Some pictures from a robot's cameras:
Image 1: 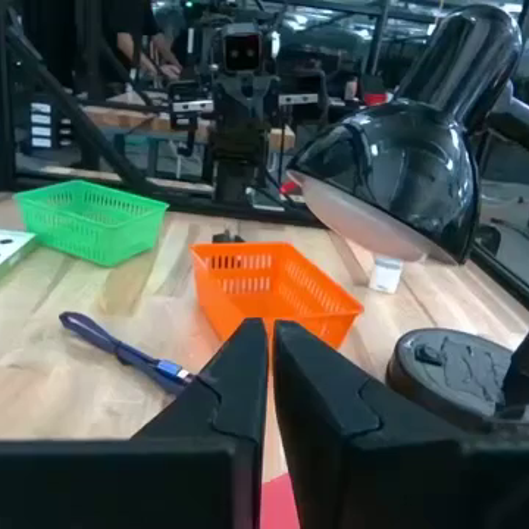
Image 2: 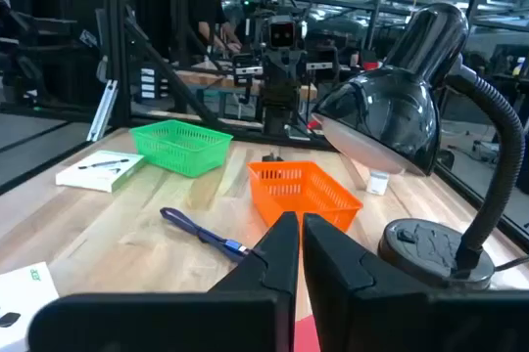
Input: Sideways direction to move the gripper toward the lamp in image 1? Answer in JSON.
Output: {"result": "right"}
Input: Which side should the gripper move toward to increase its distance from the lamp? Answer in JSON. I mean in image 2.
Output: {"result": "left"}
